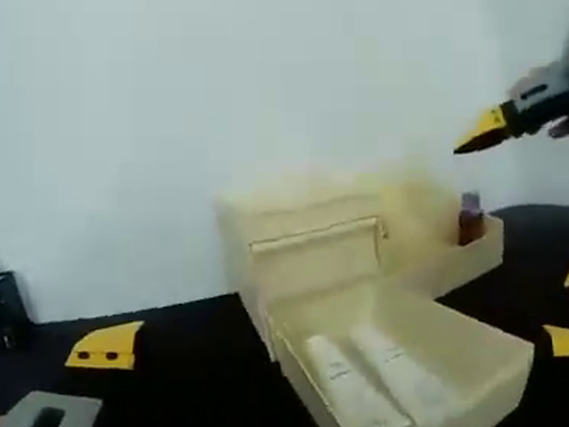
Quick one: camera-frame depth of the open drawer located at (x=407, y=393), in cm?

20.4 cm

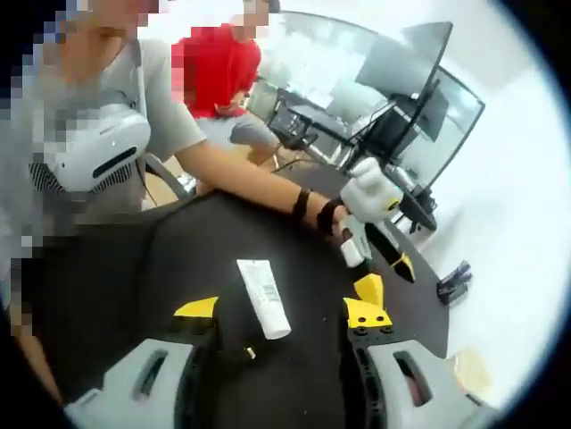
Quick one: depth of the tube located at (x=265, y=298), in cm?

19.4 cm

